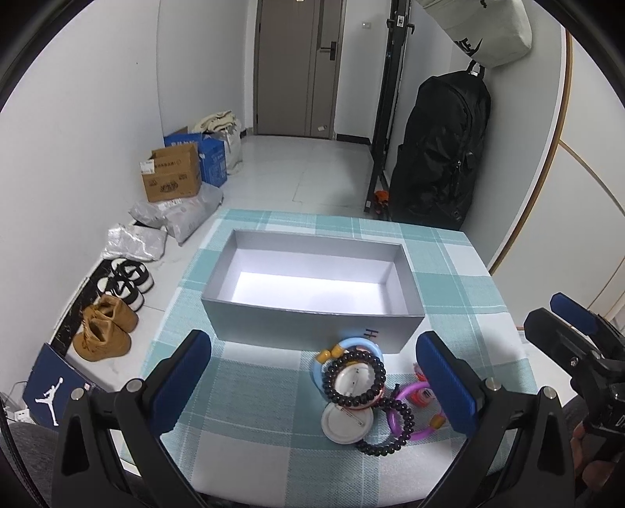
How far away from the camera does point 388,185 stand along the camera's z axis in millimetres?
1344

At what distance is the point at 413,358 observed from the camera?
0.212 metres

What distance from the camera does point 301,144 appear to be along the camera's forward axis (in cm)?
205.3

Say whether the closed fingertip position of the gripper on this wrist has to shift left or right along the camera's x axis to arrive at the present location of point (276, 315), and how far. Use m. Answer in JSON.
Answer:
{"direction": "left", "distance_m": 0.027}

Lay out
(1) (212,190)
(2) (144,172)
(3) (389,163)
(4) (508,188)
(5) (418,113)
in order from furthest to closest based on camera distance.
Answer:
1. (3) (389,163)
2. (1) (212,190)
3. (2) (144,172)
4. (5) (418,113)
5. (4) (508,188)

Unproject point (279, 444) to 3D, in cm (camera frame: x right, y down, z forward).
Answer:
(-2.5, 13.9, 15.0)

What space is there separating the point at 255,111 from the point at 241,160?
0.972 m

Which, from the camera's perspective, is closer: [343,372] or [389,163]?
[343,372]

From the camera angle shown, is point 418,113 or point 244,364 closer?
point 244,364

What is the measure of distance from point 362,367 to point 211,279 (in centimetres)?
14.4

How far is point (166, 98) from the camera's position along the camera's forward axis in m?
0.886

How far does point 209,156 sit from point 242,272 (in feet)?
3.660

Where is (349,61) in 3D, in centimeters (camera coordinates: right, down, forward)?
(35.3, -193.7, 163.6)

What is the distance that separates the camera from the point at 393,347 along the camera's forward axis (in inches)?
8.20

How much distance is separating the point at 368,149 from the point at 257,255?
227.1 cm

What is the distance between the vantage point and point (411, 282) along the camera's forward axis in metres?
0.208

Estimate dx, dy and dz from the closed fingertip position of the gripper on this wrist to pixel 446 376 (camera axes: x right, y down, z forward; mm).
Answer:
(50, 6, -58)

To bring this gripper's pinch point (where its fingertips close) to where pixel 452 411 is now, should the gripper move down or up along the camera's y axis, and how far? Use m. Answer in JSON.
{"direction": "down", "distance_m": 0.017}

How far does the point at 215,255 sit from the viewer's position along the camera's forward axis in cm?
29.8

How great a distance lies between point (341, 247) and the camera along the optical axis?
0.826 ft

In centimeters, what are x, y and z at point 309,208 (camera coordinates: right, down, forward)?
(-1.5, -29.8, 120.9)

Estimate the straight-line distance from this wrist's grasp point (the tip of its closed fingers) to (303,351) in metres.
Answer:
0.096

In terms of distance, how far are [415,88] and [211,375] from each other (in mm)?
1269

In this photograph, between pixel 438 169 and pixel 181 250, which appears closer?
pixel 438 169

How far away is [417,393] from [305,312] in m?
0.122

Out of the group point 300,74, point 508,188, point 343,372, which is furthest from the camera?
point 300,74

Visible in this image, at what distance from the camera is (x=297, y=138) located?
87.03 inches
